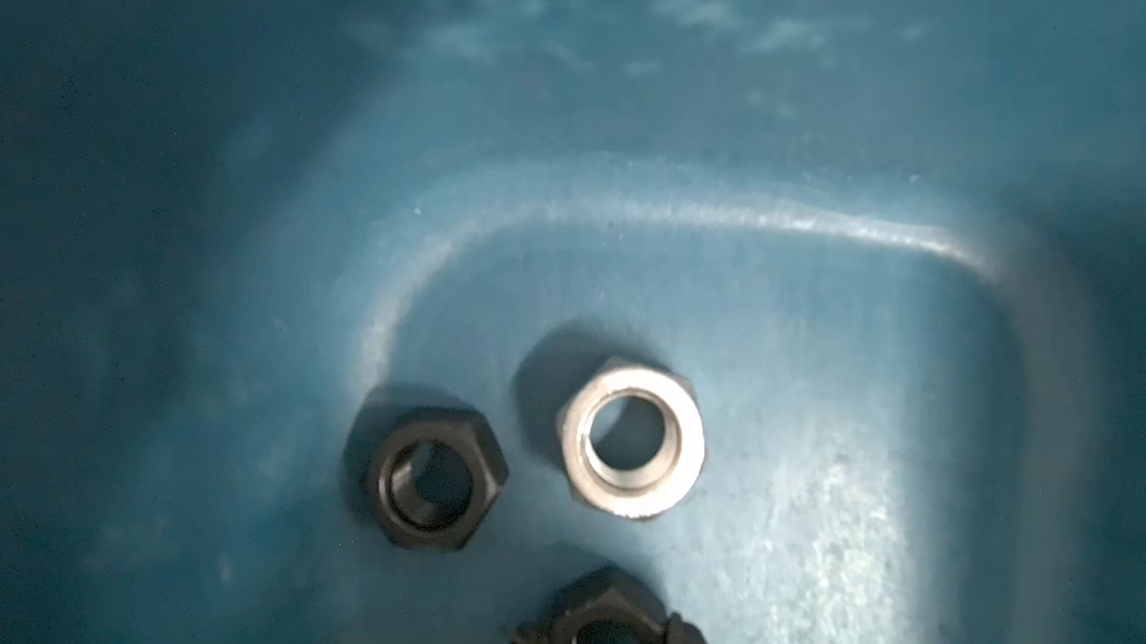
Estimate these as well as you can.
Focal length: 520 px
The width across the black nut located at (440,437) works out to 20 mm.
